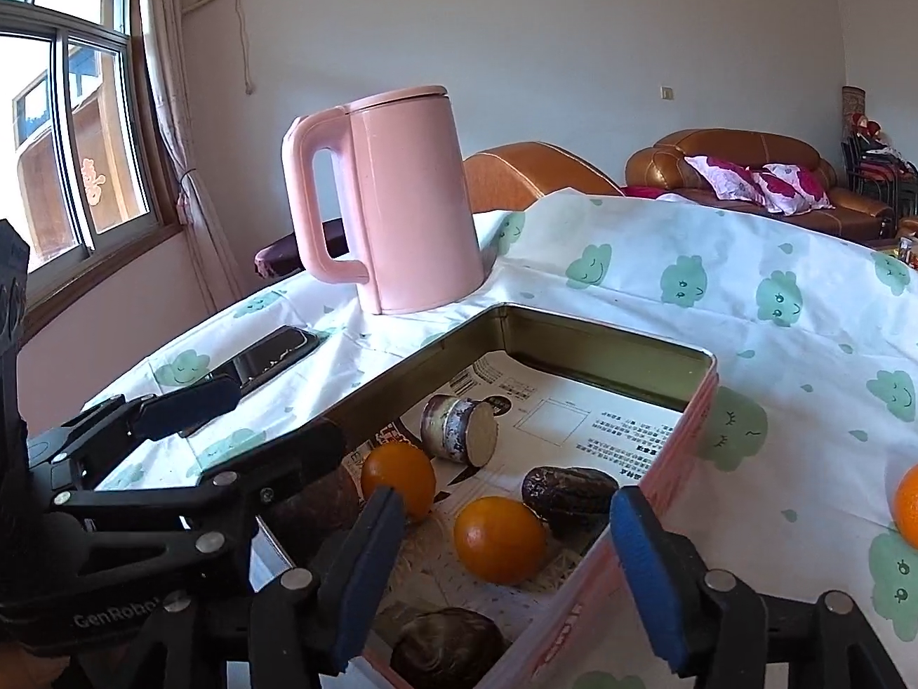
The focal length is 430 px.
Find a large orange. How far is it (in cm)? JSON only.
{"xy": [396, 464], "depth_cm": 18.5}
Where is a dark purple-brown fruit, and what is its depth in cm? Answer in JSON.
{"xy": [443, 652], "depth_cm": 11.6}
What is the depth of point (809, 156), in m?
2.43
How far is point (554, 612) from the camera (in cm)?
10.9
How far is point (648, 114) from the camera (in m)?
2.30
